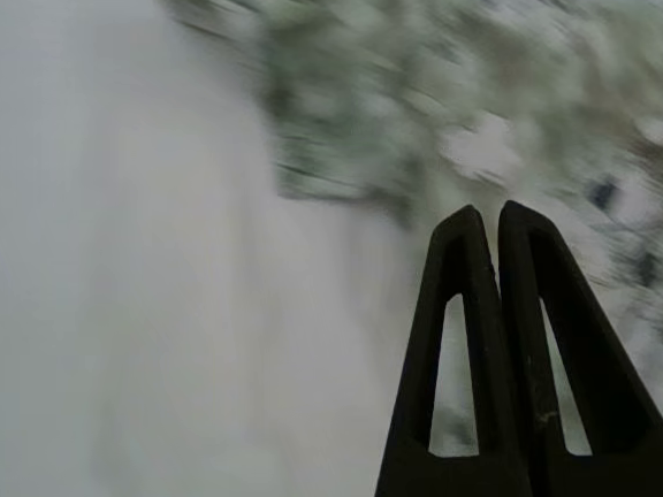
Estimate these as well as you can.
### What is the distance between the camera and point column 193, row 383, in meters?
Looks like 0.325 meters.

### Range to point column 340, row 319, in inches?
Close to 13.4 inches.

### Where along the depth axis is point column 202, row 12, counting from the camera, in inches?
Its depth is about 15.8 inches.

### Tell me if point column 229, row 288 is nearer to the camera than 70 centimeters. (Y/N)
Y

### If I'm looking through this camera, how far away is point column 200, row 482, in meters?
0.308 meters, roughly.

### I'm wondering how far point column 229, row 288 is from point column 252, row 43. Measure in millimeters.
About 123 millimeters, straight-line.

